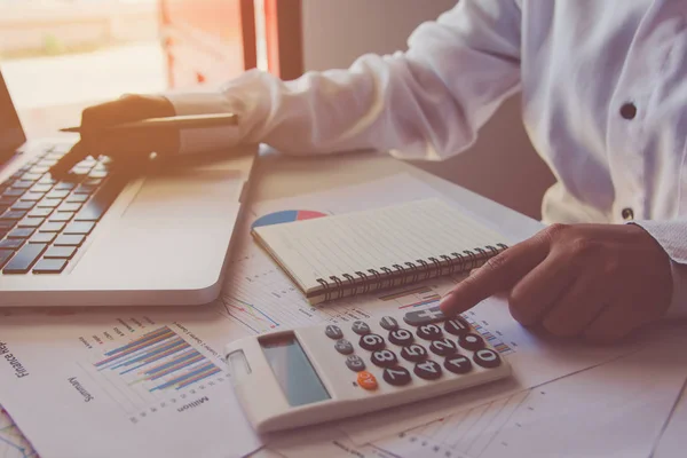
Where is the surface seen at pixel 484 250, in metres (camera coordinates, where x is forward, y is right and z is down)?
(0.45, 0.11, 0.02)

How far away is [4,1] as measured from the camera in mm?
4762

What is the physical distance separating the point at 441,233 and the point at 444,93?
0.35 meters

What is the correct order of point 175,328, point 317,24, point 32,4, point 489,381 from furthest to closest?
point 32,4 > point 317,24 > point 175,328 > point 489,381

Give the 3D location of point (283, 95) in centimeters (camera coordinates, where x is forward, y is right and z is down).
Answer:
(70, -8, -17)

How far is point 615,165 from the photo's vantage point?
0.61m

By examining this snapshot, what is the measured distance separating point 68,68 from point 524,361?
4.72 meters

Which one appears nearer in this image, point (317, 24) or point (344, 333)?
point (344, 333)

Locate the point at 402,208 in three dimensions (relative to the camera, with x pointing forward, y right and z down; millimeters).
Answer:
(527, 55, -19)

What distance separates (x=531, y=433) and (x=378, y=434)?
8 cm

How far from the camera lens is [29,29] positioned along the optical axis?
4754 millimetres

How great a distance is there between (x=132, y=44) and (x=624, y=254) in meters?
5.32

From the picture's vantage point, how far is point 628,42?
590 millimetres

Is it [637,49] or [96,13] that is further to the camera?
[96,13]

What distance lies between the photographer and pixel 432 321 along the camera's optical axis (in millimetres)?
353

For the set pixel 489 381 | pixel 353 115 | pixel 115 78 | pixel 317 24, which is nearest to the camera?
pixel 489 381

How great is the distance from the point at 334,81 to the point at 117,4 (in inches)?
195

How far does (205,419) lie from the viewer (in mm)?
293

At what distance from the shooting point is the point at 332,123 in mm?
722

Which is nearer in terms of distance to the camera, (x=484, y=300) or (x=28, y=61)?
(x=484, y=300)

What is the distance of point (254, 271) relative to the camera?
0.45 metres

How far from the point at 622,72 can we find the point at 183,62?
287 centimetres

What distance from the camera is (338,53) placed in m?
1.40
